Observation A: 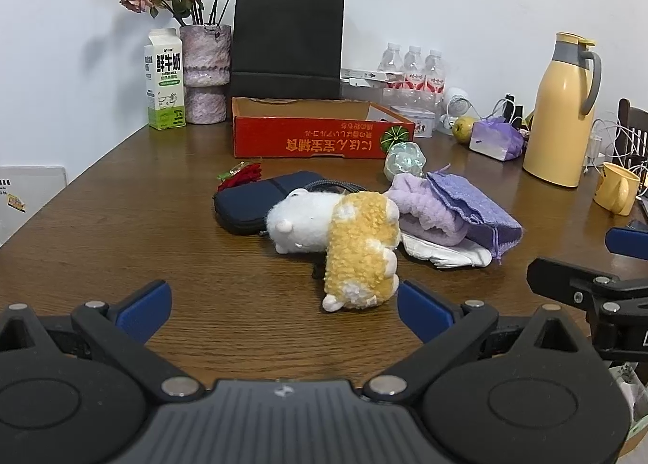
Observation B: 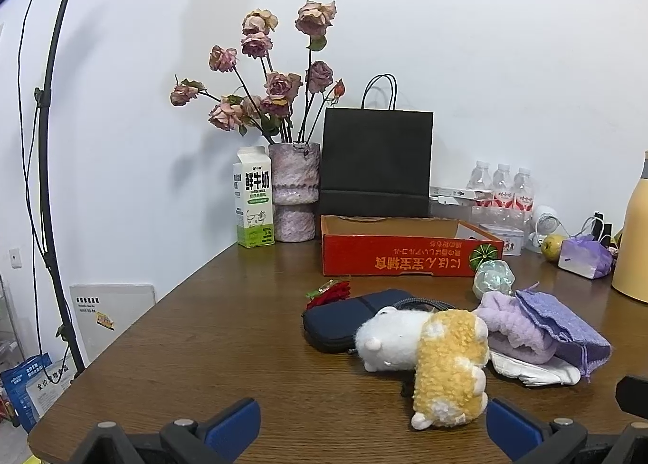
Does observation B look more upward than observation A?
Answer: yes
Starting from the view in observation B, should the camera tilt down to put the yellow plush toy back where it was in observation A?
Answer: yes
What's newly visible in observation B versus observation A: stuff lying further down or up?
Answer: up
